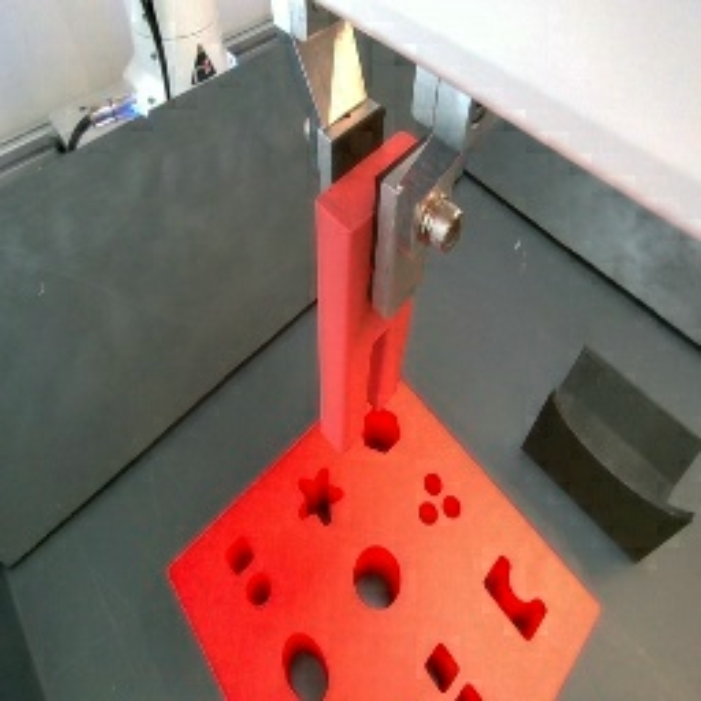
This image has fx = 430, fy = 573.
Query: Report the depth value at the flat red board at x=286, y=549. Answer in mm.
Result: 330
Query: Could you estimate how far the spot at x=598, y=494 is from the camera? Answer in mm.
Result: 376
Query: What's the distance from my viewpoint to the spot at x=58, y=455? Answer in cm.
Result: 37.7
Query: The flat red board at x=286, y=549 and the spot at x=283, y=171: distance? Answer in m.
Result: 0.302
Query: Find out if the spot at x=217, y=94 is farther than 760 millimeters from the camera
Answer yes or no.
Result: no
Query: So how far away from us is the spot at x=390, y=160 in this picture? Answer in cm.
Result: 13.1
